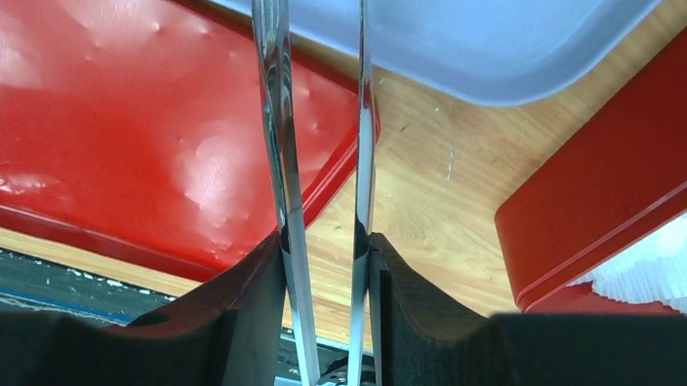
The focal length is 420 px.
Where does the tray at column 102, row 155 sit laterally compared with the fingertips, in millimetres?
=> left: 117 mm
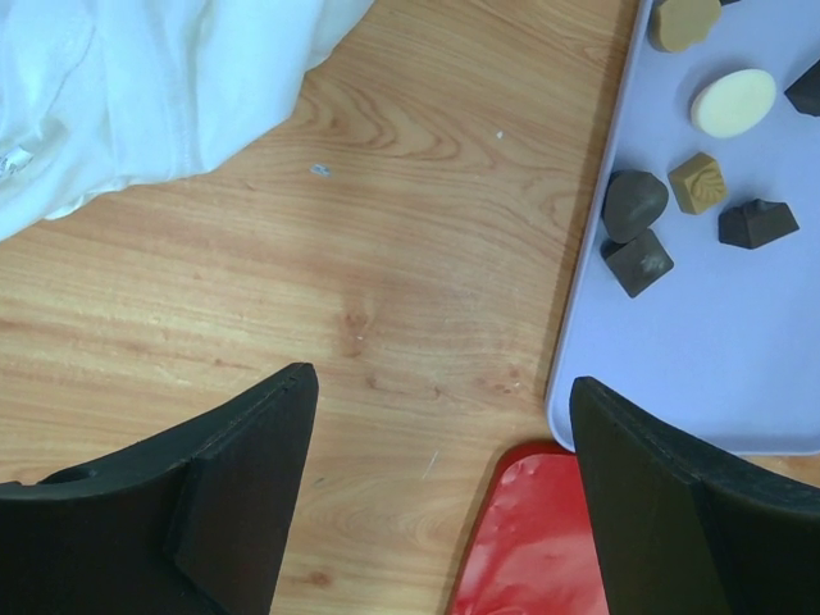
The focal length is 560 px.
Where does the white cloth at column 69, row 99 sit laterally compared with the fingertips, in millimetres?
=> left: 117 mm
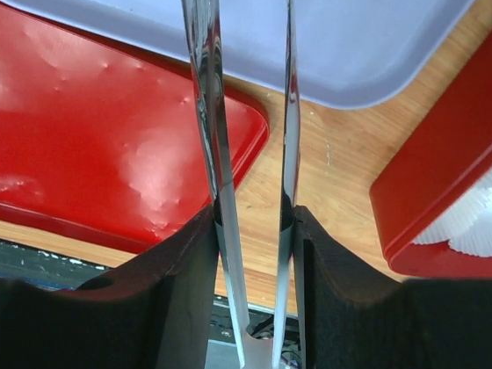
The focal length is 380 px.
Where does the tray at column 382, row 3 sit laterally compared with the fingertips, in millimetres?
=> right: 58 mm
